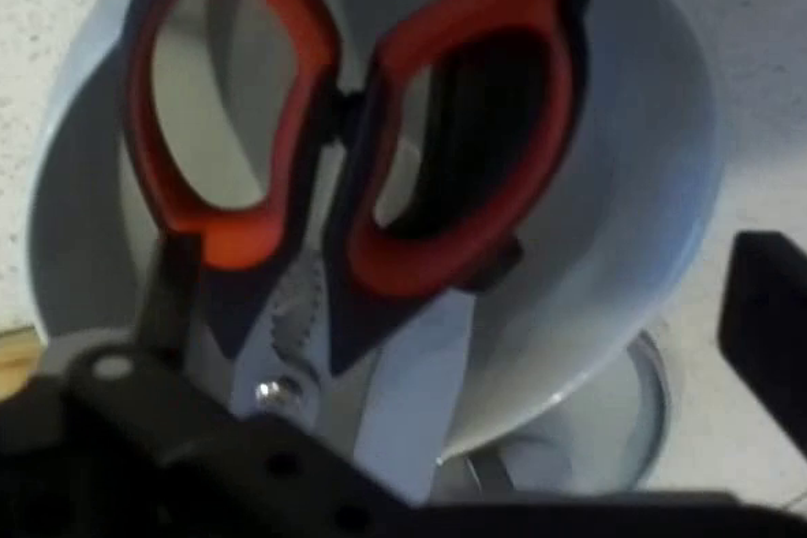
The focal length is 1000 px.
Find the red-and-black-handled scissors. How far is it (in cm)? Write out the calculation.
Pixel: (391, 269)
Endpoints: (123, 114), (544, 187)
Apparent size = sqrt((544 - 123)**2 + (187 - 114)**2) = 427 px
Actual size ~ 8.7 cm
Distance from the camera = focal length * actual size / apparent size = 1000 * 8.7 / 427 = 20.4 cm
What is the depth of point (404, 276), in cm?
21.8
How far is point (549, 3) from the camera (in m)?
0.185
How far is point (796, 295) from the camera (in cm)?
14.0
